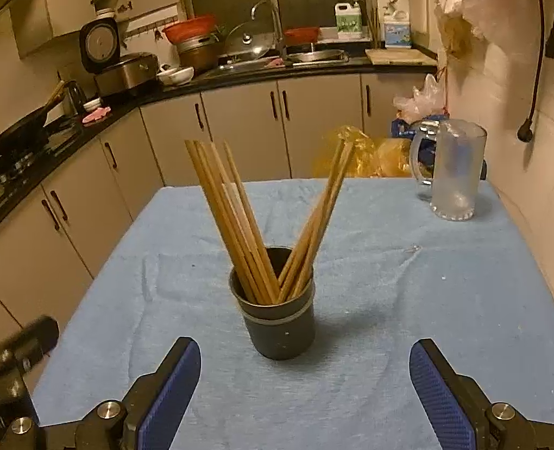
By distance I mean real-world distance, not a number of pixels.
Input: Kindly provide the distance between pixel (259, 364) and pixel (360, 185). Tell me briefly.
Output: 39.2 centimeters
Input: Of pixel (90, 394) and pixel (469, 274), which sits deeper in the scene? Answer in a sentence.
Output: The more distant is pixel (469, 274).
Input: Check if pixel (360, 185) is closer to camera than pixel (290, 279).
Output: No
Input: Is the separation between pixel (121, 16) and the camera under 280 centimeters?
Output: Yes
